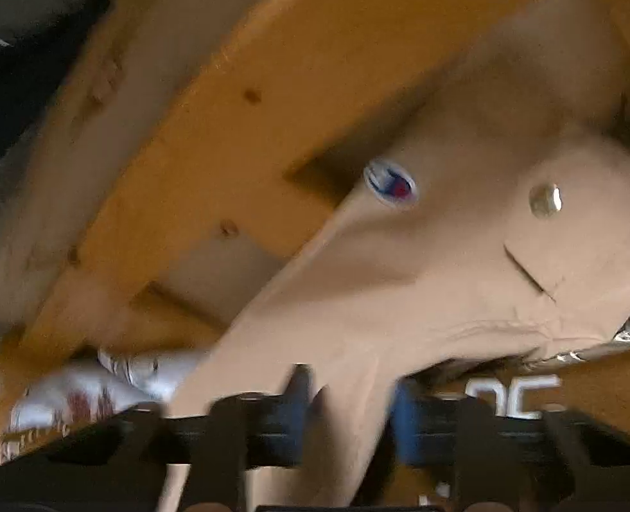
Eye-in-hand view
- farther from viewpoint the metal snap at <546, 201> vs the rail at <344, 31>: metal snap
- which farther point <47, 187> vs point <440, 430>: point <47, 187>
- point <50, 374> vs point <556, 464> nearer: point <556, 464>
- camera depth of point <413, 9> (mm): 133
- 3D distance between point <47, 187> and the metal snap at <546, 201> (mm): 303
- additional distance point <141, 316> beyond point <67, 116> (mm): 111
